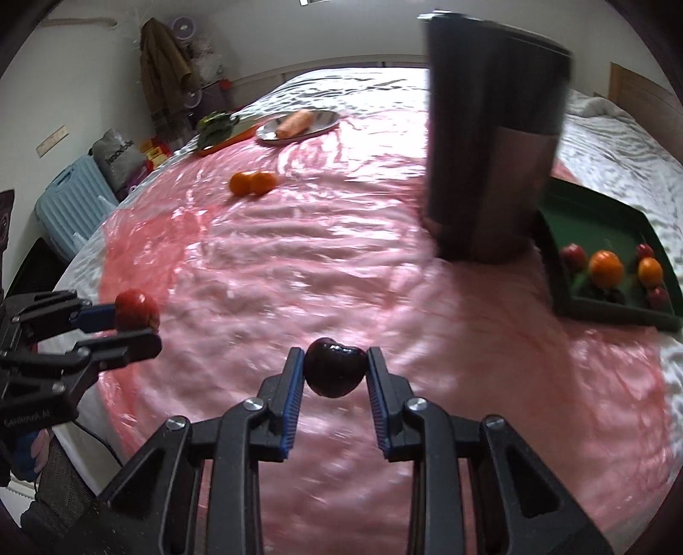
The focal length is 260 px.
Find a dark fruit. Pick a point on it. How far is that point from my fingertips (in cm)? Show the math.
Where the fingertips would meet: at (336, 358), depth ≈ 12.9 cm
Dark fruit: at (335, 369), depth ≈ 10.9 cm
Forward = object depth - fingertip depth = 10.9 - 12.9 = -2.0 cm
Right of the fingertips ≈ -0.1 cm
Down from the fingertips ≈ -0.1 cm
Straight-line distance = √(forward² + right² + down²) = √((-2.0)² + (-0.1)² + (-0.1)²) = 2.0 cm
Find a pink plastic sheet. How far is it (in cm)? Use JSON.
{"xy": [333, 255], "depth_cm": 24.4}
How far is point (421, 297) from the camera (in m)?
0.202
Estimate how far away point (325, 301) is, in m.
0.208
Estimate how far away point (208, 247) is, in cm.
28.8
